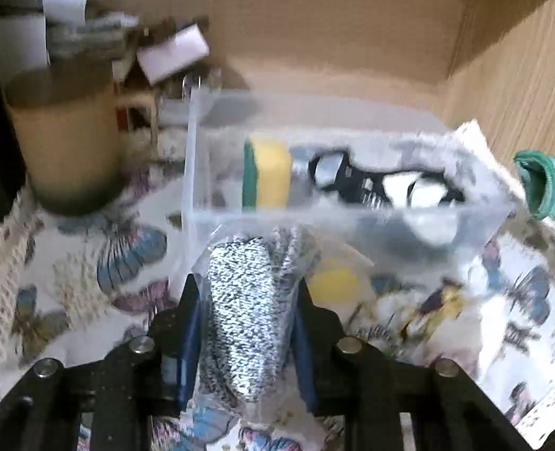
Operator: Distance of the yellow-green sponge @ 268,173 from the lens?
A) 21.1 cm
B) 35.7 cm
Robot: A
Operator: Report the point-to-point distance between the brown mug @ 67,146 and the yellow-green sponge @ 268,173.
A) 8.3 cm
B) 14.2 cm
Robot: B
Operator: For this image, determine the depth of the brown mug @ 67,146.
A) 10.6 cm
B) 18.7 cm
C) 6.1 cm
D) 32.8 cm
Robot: B
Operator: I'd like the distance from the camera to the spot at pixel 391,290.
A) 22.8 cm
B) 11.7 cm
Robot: A
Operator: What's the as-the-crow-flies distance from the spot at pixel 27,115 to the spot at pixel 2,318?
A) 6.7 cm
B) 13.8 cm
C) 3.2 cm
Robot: B
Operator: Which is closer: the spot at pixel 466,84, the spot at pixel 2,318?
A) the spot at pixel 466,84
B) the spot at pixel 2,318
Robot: B
